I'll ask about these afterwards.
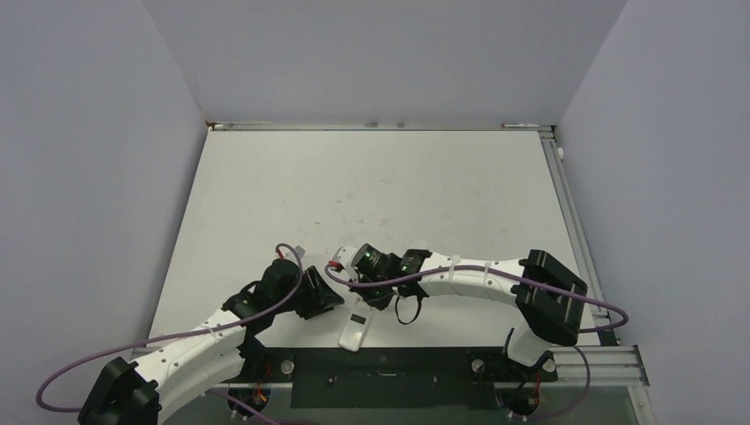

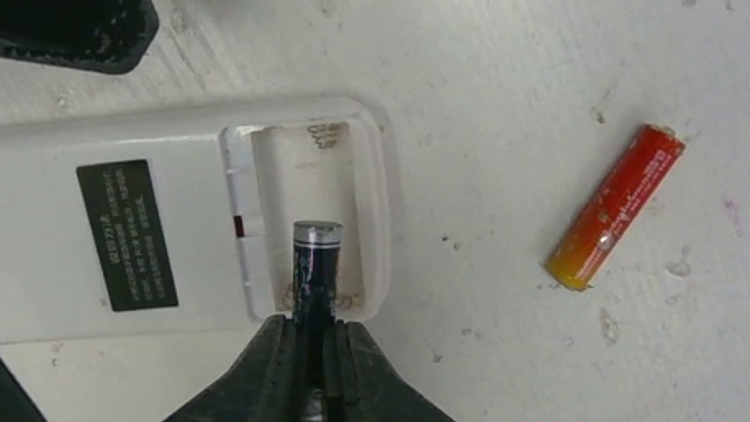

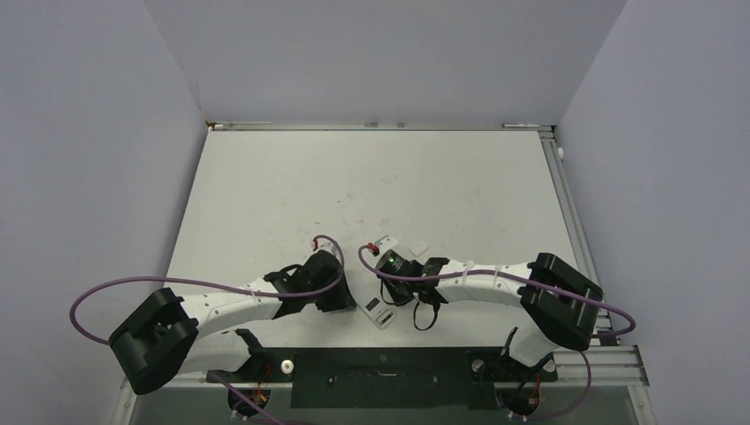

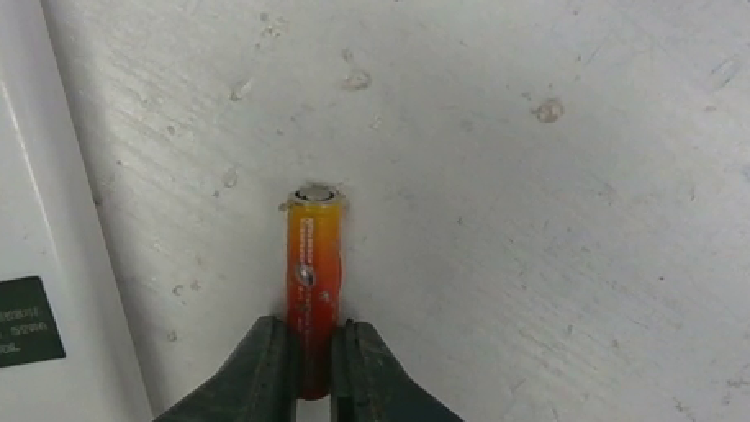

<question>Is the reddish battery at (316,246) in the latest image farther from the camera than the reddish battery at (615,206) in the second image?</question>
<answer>no</answer>
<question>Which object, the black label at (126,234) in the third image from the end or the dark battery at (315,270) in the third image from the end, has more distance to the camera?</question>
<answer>black label</answer>
